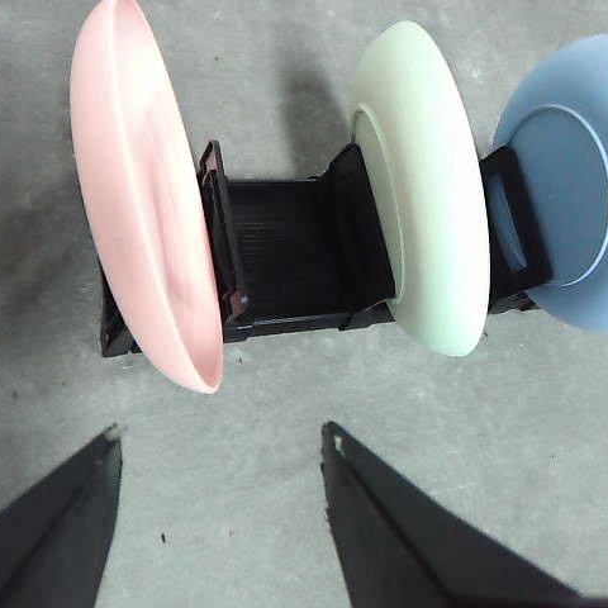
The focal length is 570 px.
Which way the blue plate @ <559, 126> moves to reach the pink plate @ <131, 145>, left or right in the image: left.
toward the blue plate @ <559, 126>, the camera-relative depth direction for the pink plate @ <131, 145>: farther
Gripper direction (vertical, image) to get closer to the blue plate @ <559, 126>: up.
